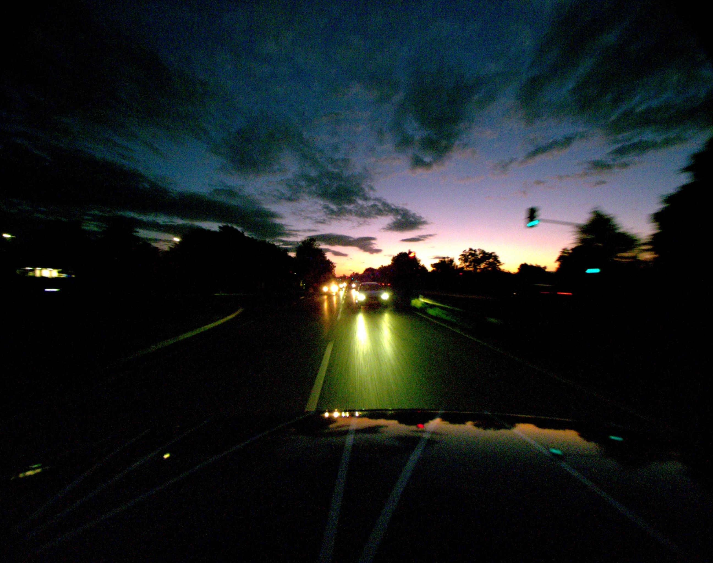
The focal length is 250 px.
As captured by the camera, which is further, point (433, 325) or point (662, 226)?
point (662, 226)

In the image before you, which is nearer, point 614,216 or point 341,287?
point 614,216

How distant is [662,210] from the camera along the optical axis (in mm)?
19002

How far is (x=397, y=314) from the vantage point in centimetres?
1191

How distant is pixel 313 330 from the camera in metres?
8.58

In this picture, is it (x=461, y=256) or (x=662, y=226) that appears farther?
(x=461, y=256)

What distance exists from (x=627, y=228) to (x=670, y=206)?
2752mm

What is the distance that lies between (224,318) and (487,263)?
2617 inches

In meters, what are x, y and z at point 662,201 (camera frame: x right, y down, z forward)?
(23.33, -6.35, 19.17)

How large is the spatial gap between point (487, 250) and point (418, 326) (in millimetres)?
67494

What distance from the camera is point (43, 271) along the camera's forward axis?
62548mm

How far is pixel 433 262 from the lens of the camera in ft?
179

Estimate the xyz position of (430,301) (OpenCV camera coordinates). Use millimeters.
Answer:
(3369, 810, 11556)

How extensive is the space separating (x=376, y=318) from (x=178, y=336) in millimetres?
6989

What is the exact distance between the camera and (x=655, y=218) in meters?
19.3

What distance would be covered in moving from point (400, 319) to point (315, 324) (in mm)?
3488

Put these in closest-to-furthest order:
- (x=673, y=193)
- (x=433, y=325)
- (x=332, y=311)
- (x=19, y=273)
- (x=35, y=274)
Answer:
1. (x=433, y=325)
2. (x=332, y=311)
3. (x=673, y=193)
4. (x=19, y=273)
5. (x=35, y=274)

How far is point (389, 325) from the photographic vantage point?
8.92 meters

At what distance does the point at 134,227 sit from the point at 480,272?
8041cm

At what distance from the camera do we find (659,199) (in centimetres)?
1847

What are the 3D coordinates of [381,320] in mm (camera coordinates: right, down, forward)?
(983, 1474, 10315)

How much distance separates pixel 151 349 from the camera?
20.0ft

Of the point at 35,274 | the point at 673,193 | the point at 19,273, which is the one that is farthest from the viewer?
the point at 35,274
